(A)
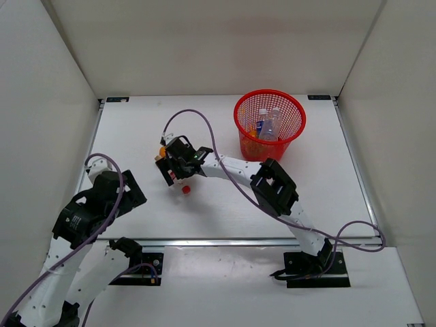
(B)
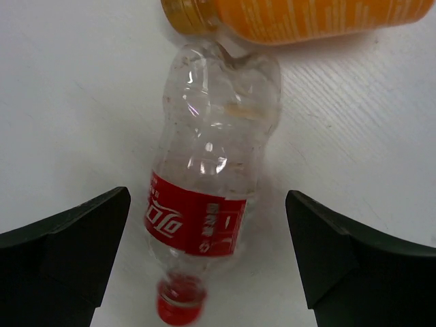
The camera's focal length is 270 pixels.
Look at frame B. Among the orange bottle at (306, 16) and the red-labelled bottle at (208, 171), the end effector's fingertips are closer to the red-labelled bottle.
